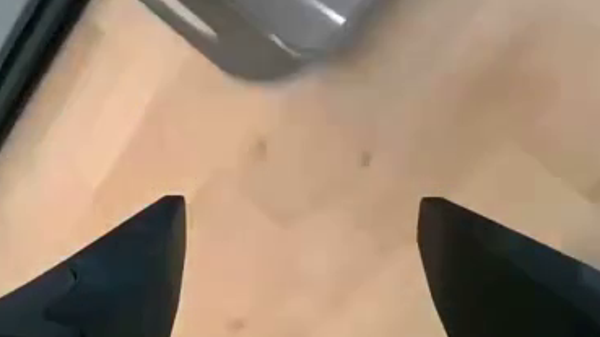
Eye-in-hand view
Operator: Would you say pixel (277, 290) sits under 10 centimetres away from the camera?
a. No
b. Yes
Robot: a. No
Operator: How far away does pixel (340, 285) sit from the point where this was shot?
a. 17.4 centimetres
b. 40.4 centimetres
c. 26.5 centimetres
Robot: c. 26.5 centimetres
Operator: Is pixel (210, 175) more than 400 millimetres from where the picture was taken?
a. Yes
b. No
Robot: b. No
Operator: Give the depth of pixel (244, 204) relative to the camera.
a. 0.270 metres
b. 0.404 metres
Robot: a. 0.270 metres
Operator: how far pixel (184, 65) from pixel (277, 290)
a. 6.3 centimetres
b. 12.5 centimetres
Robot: b. 12.5 centimetres
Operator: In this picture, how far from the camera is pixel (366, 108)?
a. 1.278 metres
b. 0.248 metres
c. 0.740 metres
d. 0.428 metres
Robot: b. 0.248 metres
